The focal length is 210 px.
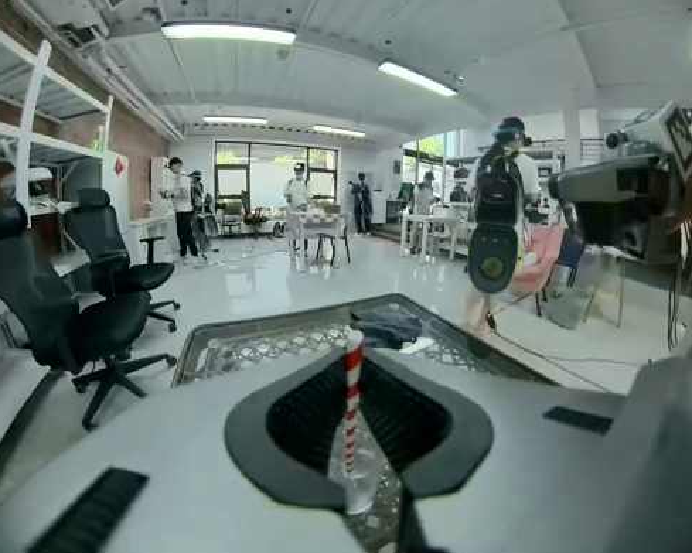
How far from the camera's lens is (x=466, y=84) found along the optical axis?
82.94 inches

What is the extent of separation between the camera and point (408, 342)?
478 millimetres

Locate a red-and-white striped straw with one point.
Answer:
(351, 393)

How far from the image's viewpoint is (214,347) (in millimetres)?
439

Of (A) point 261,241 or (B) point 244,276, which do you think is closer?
(B) point 244,276

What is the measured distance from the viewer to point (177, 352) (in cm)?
123.0

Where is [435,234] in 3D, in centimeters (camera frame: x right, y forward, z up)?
(160.2, 358.5, 73.8)

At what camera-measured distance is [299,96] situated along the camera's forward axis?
2.88m

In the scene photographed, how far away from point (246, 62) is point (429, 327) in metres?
3.54

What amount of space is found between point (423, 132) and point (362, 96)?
1.94 metres

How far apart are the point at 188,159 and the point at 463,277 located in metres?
6.26

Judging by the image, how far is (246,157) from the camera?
183.82 inches

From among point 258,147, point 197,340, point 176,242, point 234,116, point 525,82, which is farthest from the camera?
point 258,147

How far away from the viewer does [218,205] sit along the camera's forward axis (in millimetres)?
4824

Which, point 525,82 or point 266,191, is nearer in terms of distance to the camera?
point 525,82

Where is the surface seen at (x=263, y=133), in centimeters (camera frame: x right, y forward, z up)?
(-209.5, 440.3, 349.5)

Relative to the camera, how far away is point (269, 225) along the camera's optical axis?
206.10 inches

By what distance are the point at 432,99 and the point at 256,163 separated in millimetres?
4324
